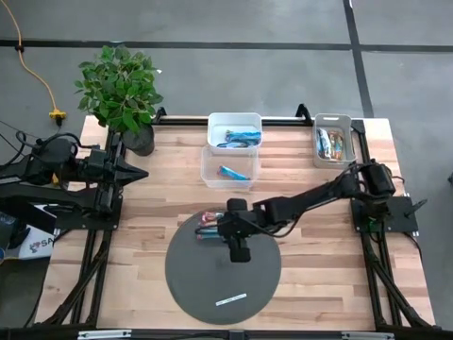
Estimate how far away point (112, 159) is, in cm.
71.7
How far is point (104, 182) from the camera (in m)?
0.708
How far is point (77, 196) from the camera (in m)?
0.904
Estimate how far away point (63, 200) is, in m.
0.885
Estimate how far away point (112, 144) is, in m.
0.717
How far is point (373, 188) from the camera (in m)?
0.686
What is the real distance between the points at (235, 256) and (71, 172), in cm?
47.2
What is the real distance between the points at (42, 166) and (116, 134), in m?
0.172
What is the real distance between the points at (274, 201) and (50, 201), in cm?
64.8
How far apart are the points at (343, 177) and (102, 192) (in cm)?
54.4
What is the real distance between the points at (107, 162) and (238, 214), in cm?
33.7
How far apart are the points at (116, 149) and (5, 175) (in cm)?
26.6
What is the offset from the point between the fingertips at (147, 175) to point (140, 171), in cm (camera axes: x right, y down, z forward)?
-1.6, -0.9, -0.7
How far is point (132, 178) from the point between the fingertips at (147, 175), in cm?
3.6
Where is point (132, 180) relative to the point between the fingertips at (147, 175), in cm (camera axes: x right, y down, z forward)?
-3.6, 1.4, -0.1
